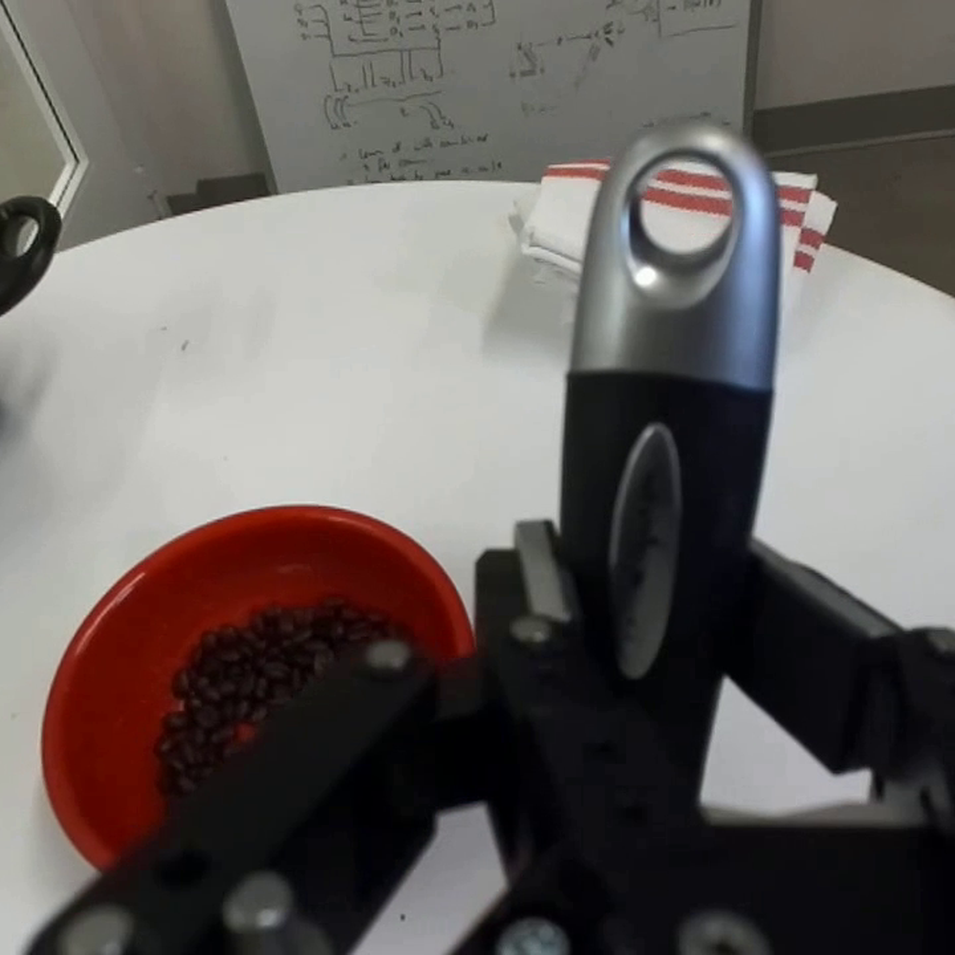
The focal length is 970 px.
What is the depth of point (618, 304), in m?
0.144
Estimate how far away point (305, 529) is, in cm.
42.0
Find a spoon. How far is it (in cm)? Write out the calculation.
Position in the image: (667, 464)
Edge pixels: (564, 438), (764, 454)
Apparent size = √((764 - 564)² + (454 - 438)²) = 201 px
Actual size ≈ 3.0 cm
Distance from the camera = focal length × actual size / apparent size = 970 × 3.0 / 201 = 14.5 cm
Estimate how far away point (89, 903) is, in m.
0.083
